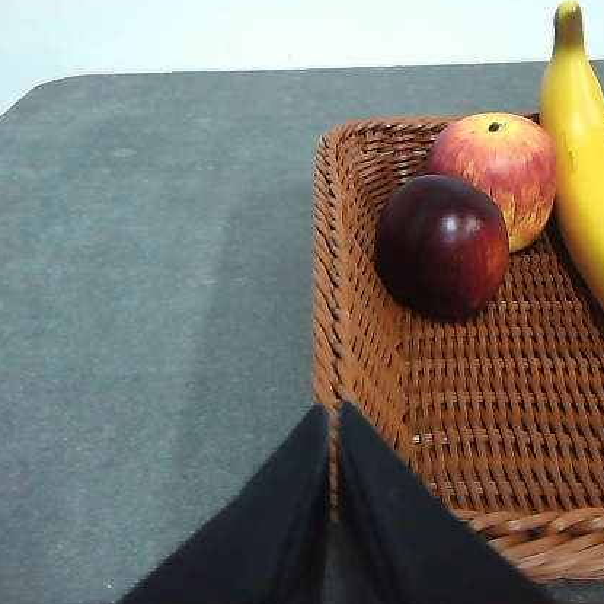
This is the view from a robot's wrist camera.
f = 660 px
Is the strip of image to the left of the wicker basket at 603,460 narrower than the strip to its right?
no
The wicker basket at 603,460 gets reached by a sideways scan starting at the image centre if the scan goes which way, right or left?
right
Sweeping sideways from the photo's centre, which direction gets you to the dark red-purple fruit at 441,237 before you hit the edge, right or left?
right
